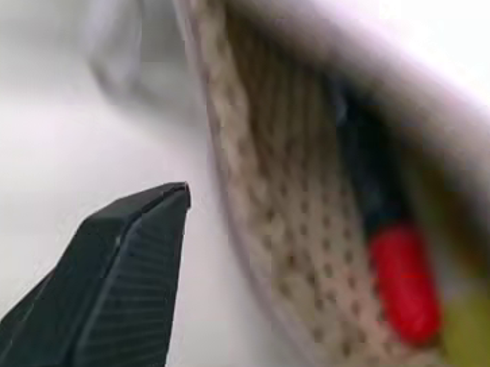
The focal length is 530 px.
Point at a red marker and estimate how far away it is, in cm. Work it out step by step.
Pixel: (397, 247)
Edge pixels: (362, 217), (406, 206)
Apparent size = √((406 - 362)² + (217 - 206)²) = 45 px
Real size ≈ 1.8 cm
Depth = focal length · real size / apparent size = 530 · 1.8 / 45 = 21.2 cm
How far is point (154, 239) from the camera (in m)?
0.082
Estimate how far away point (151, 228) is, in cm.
8.1
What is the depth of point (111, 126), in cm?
18.3
